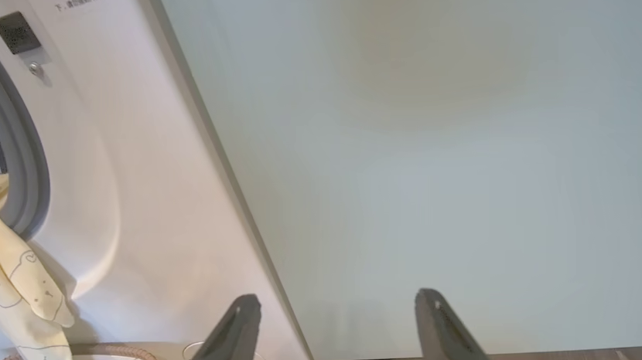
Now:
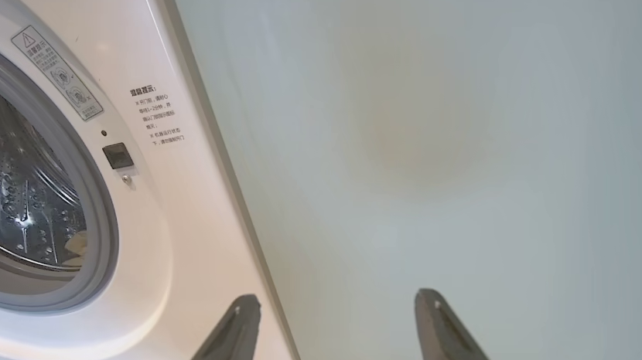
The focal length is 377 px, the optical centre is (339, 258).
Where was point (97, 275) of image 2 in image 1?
[29, 203]
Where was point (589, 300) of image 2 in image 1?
out of view
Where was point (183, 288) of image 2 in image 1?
[136, 221]
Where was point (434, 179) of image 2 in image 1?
[481, 65]
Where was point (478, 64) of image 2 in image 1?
out of view
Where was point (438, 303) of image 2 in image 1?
on the gripper
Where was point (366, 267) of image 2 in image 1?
[373, 195]
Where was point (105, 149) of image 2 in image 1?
out of view
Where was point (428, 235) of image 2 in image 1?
[462, 151]
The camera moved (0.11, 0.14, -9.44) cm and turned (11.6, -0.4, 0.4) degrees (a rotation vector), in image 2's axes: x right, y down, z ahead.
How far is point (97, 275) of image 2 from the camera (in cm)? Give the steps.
Match in image 1: (29, 203)
Lens distortion: too large to triangulate
Estimated depth: about 43.8 cm
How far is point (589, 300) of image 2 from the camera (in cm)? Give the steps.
Match in image 1: out of view, so can't triangulate
Estimated depth: about 40.3 cm
